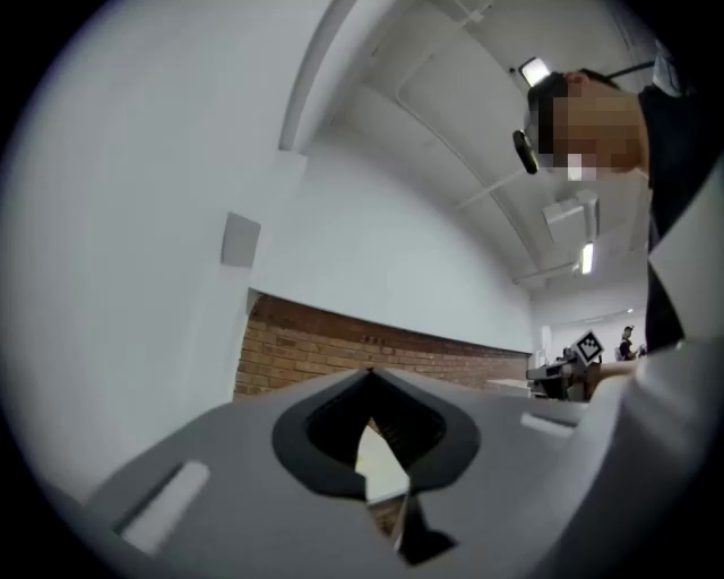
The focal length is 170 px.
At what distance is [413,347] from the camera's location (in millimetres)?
1294

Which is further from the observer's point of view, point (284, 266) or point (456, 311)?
point (456, 311)

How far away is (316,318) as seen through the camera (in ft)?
3.202

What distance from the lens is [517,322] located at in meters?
2.404

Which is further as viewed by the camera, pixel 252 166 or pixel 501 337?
pixel 501 337

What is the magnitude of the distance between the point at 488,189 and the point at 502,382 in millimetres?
2148

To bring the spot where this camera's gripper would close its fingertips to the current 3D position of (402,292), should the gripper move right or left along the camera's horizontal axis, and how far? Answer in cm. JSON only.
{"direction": "right", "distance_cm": 24.1}

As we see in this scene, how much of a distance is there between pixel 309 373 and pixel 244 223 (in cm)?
82.2

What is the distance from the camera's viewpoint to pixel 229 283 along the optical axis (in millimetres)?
618

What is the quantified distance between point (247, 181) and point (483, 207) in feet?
8.195

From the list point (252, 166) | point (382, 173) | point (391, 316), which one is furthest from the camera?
point (382, 173)

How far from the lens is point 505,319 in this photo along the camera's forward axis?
208.4cm

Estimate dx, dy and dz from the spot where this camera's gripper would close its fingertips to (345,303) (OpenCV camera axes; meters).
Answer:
(-0.118, 0.035, 0.815)

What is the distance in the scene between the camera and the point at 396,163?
1.487 metres

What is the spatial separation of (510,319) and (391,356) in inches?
93.34

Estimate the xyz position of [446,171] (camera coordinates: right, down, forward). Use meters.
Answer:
(0.884, -1.279, 1.553)

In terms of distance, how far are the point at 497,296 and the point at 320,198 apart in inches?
97.87

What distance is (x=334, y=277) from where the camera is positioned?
921mm

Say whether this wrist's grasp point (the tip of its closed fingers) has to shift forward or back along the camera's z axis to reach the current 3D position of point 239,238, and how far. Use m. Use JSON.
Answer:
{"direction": "forward", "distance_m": 0.474}

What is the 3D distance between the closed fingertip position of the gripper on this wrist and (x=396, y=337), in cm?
118.6

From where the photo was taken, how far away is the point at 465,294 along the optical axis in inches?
62.14

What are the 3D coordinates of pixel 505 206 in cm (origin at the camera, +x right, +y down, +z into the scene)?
(188.3, -110.0, 179.0)

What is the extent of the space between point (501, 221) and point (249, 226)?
284.0cm

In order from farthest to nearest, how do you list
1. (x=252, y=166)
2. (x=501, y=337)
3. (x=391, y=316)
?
(x=501, y=337)
(x=391, y=316)
(x=252, y=166)

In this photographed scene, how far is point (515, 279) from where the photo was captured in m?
2.769

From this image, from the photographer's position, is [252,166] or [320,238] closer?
[252,166]

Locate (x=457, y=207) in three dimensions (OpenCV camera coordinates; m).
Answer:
(1.160, -1.014, 1.884)
